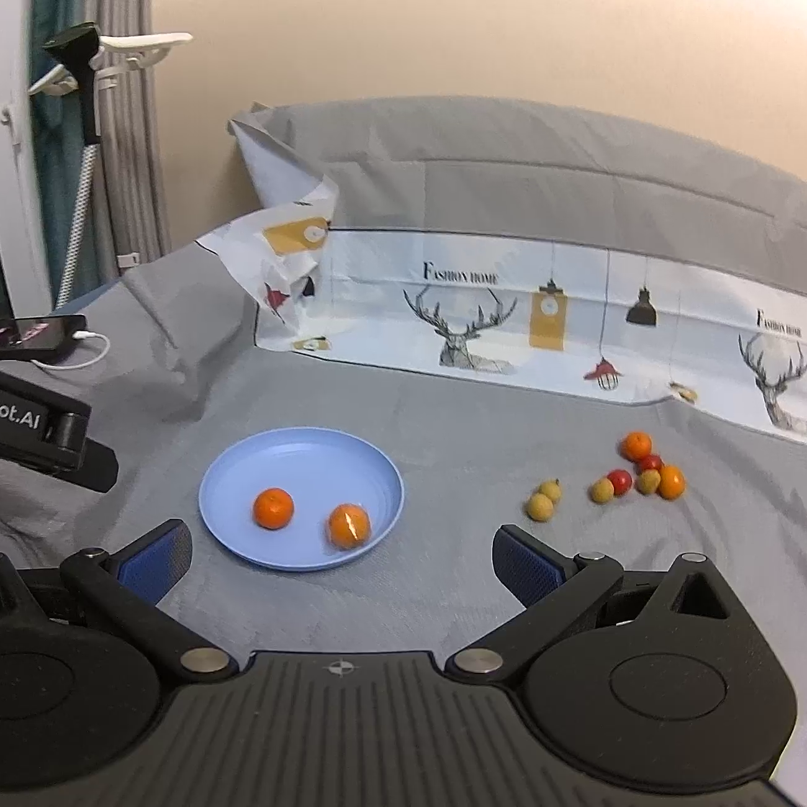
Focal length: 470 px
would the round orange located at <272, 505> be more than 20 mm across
yes

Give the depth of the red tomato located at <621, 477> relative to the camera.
44.3 cm or so.

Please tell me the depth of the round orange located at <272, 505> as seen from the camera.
The camera is 41.6 cm from the round orange located at <272, 505>.

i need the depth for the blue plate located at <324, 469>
Approximately 48.8 cm.

